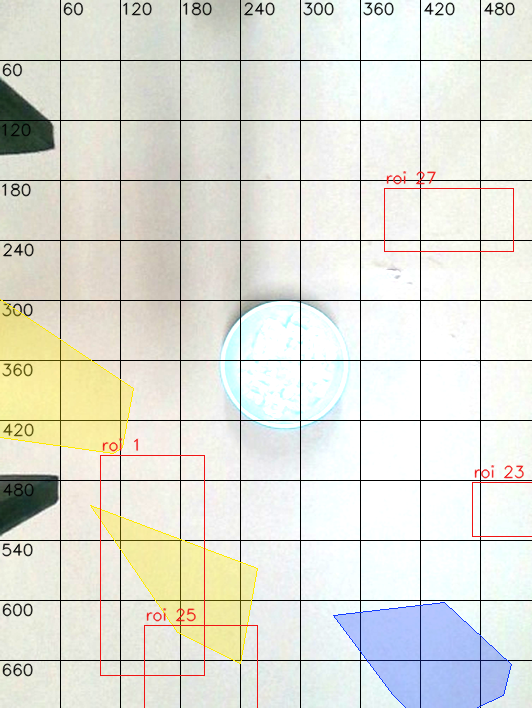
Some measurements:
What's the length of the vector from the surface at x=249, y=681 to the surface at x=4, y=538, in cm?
34.8

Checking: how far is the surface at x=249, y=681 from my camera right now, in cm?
63.8

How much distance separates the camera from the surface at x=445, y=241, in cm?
61.6

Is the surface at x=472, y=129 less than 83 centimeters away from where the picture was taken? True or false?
true

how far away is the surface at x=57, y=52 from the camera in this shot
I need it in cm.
67.6

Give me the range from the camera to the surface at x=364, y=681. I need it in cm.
62.1

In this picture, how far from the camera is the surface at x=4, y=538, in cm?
67.8

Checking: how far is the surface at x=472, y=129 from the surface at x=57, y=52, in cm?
51.6

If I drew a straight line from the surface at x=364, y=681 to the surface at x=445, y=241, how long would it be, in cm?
50.5

